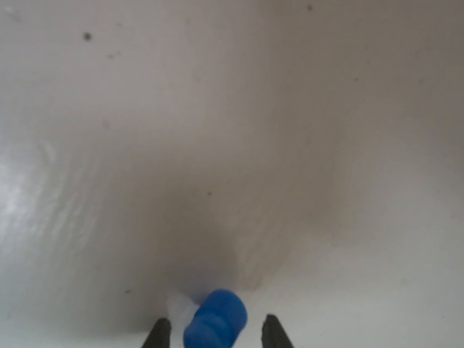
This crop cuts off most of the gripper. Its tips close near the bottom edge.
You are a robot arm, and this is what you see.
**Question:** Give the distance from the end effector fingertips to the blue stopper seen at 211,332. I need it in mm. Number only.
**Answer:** 10

